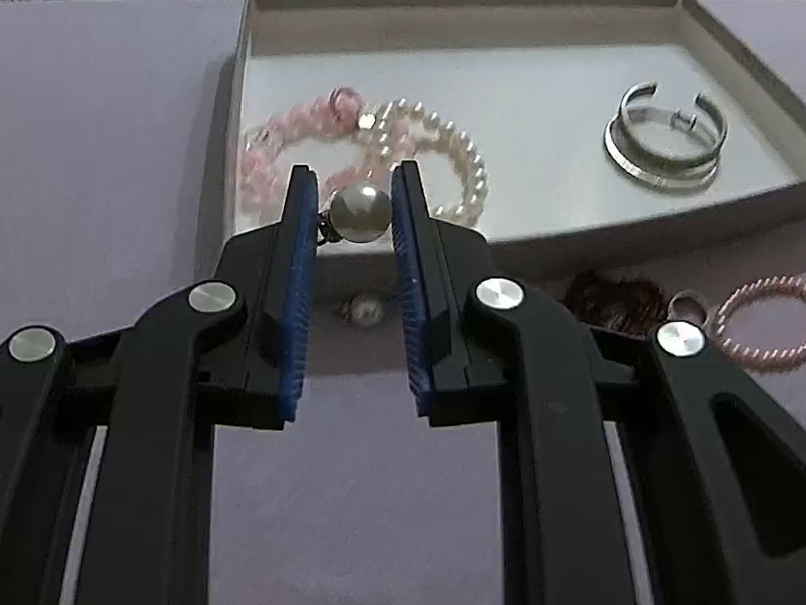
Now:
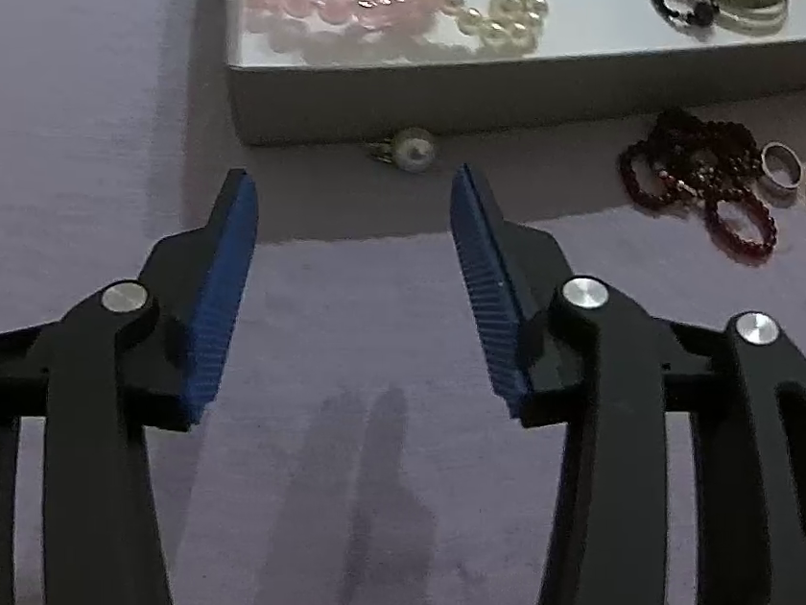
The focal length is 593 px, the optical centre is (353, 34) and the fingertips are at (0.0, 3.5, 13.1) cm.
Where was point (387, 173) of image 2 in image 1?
[345, 328]
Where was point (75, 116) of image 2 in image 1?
[101, 272]
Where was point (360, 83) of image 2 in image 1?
[325, 263]
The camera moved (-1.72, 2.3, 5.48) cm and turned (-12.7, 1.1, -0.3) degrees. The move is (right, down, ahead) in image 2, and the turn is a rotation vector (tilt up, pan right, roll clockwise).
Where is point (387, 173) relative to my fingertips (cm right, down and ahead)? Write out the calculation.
In image 1: (345, 328)
Lens distortion: noticeable, but triangulation still works here
With the camera's turn undone = (345, 328) rotated by (12.7, -1.1, 0.3) degrees = (334, 178)
Disparity in x = 334 − 387 = -53 px
Pixels from centre = 334 − 353 = -19 px
Depth = (focal length × move right − pixels from centre × move ahead) / disparity = (593 × (-1.72) − (-19) × 5.48) / (-53) = (-1019.96 − (-104.12)) / (-53) = -915.84 / (-53) = 17.3 cm
Right of the camera = (x − centre x) × depth / focal length = (387 − 353) × 17.3 / 593 = 1.0 cm
Down from the camera = (y − centre y) × depth / focal length = (173 − 34) × 17.3 / 593 = 4.1 cm
From the fingertips = (right, down, depth) − fingertips = (1.0, 4.1, 17.3) − (0.0, 3.5, 13.1) = (1.0, 0.6, 4.2) cm
Between the fingers? no
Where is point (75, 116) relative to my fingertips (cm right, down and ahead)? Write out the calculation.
In image 1: (101, 272)
Lens distortion: too large to triangulate
Depth by eye ≈ 17.9 cm
Right of the camera ≈ -9.2 cm
Down from the camera ≈ 2.7 cm
From the fingertips = (right, down, depth) − fingertips = (-9.2, 2.7, 17.9) − (0.0, 3.5, 13.1) = (-9.2, -0.8, 4.8) cm
Between the fingers? no
